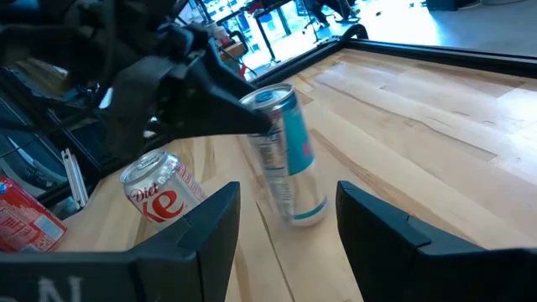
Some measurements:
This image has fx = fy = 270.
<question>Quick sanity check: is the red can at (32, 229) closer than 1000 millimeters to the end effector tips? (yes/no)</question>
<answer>yes</answer>
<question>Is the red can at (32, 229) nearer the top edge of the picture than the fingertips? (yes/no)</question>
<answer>no</answer>
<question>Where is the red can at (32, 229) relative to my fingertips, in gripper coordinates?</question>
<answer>left: 329 millimeters, then down: 171 millimeters, then forward: 206 millimeters</answer>
